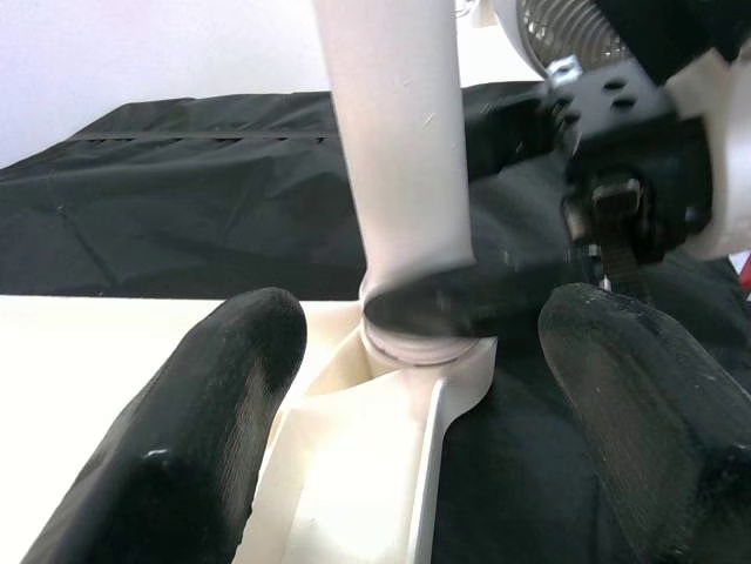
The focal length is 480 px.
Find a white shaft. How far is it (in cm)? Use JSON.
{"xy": [390, 49], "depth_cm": 12.1}
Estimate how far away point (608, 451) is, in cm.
7.8
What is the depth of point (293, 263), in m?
0.270
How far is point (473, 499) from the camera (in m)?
0.157
